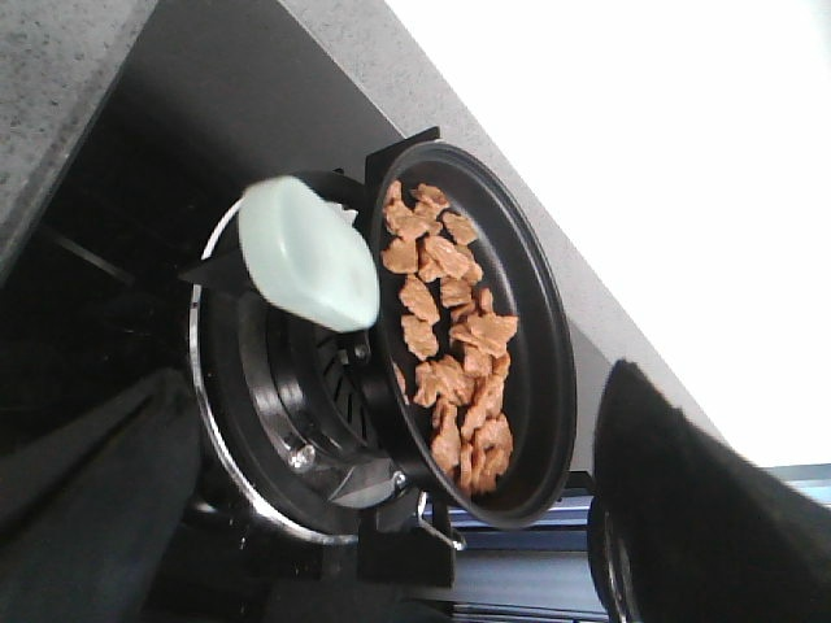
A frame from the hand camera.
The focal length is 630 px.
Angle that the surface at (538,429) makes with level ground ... 62 deg
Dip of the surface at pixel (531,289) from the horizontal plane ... 61 deg
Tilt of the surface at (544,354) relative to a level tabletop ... 70 deg
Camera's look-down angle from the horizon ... 33 deg
